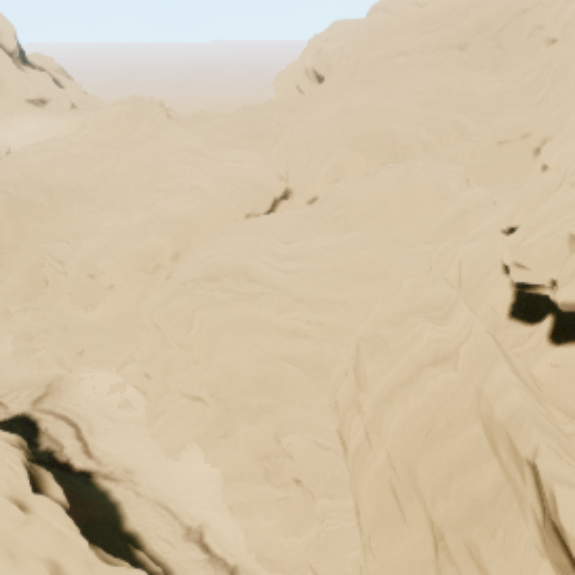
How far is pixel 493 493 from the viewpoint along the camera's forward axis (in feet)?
41.4

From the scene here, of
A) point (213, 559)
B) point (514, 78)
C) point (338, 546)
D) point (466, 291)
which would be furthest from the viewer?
point (514, 78)

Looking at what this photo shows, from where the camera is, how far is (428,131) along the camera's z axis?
141 feet

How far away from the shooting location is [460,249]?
1766 cm

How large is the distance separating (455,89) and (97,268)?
87.0ft

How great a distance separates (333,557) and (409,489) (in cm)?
1438

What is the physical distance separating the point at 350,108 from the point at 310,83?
1785 centimetres

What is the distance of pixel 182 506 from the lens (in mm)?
33767

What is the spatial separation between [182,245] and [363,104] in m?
15.1

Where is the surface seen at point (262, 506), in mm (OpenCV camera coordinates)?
(-1373, 9760, 32364)

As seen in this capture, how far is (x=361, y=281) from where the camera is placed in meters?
34.8

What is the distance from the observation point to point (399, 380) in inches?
606

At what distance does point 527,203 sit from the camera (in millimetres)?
17375

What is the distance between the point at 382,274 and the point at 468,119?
48.9 ft

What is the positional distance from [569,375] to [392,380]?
362 cm

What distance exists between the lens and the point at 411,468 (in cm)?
1436

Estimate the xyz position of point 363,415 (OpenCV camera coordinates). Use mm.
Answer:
(1622, 2815, 16286)

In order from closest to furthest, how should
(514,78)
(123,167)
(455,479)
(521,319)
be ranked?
1. (455,479)
2. (521,319)
3. (514,78)
4. (123,167)

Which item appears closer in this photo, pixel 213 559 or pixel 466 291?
pixel 466 291

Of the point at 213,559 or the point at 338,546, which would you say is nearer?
the point at 338,546

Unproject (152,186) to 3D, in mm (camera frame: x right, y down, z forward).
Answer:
(-9531, -7231, 45897)

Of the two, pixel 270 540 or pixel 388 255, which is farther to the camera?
pixel 388 255

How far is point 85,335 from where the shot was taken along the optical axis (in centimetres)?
4498
